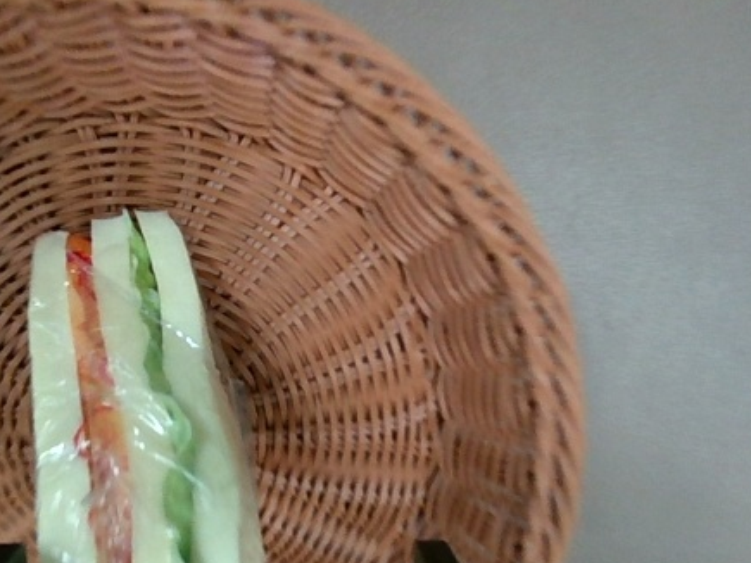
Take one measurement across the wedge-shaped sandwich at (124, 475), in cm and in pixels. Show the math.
Real size ~ 5.3 cm
Endpoints: (36, 479), (248, 471)
Apparent size = sqrt((248 - 36)**2 + (479 - 471)**2) = 212 px
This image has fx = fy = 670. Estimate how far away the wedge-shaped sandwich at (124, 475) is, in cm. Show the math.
Depth = focal length * real size / apparent size = 670 * 5.3 / 212 = 16.8 cm
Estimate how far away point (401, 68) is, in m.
0.177
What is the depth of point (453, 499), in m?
0.238
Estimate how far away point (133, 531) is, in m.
0.159
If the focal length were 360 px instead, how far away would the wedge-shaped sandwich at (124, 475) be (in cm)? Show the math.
Depth = focal length * real size / apparent size = 360 * 5.3 / 212 = 9.0 cm
